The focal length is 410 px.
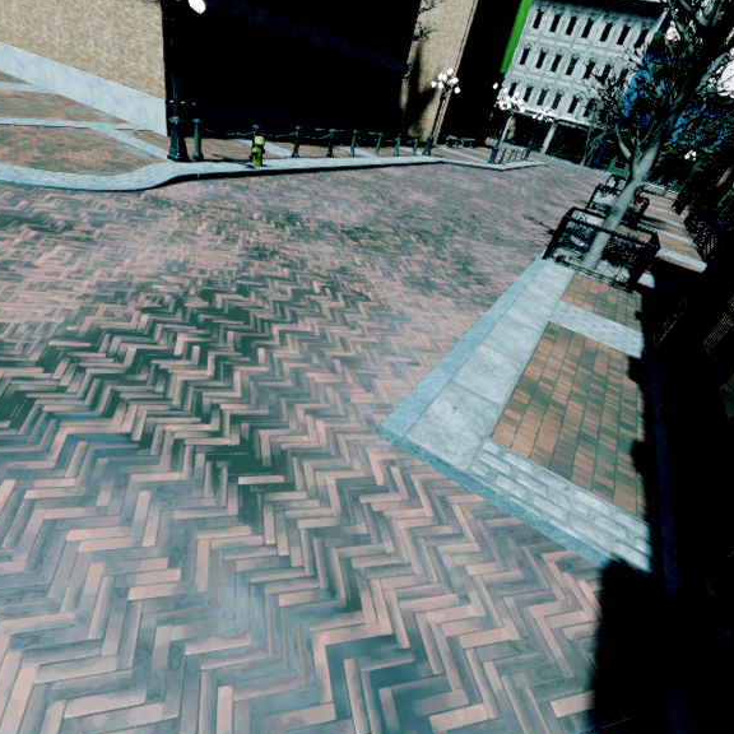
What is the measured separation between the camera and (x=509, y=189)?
19737 mm

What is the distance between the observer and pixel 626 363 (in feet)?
20.7

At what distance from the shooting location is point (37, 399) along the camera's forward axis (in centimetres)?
327

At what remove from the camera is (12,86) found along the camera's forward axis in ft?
41.6

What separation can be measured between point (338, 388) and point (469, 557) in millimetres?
2081

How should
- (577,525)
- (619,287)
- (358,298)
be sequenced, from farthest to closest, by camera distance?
1. (619,287)
2. (358,298)
3. (577,525)

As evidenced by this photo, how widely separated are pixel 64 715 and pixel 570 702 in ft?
8.96

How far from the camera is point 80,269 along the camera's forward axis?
5.09m

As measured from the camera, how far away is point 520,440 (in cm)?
416

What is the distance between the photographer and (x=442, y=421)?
4082mm

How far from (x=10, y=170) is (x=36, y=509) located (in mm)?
7680

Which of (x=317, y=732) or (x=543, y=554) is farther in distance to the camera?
(x=543, y=554)

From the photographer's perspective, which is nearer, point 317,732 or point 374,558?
point 317,732

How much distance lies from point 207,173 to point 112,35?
20.3ft

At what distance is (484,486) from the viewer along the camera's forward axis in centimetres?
350

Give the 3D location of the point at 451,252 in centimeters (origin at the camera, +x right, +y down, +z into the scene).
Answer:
(188, -254, 933)

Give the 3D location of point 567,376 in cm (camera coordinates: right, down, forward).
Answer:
(266, 14, 554)

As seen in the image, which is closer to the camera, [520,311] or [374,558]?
[374,558]

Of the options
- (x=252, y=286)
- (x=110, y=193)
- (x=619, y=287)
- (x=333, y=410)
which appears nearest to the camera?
(x=333, y=410)

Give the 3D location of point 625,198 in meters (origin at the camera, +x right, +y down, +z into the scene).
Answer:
(5.76, -3.76, 9.55)

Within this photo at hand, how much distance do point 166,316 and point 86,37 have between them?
13124mm

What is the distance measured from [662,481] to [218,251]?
648 centimetres

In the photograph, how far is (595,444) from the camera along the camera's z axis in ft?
14.5
